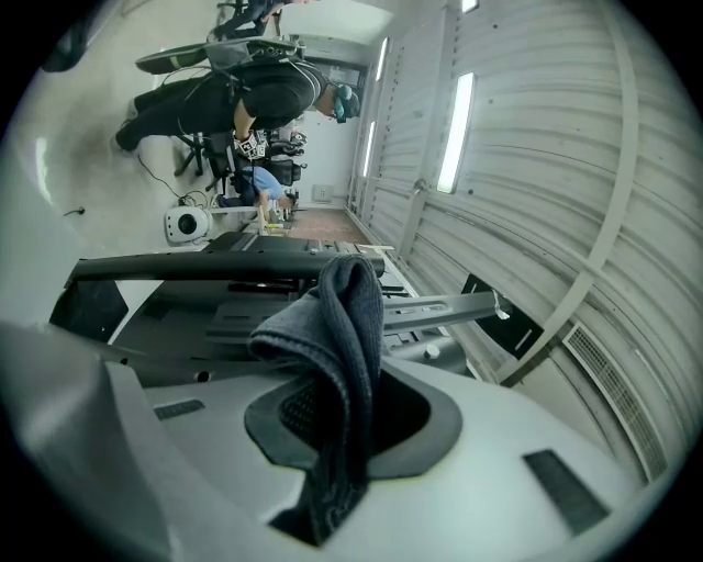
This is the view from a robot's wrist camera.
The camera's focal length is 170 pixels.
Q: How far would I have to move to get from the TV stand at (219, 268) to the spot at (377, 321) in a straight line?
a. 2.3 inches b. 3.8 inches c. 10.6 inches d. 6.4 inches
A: c
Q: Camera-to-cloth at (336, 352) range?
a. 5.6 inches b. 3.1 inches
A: b
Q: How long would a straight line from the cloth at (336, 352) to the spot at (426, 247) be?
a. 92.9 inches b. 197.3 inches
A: a
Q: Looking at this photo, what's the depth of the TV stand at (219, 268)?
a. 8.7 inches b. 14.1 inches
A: a
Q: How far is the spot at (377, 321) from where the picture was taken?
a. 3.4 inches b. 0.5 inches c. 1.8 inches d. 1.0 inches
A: a
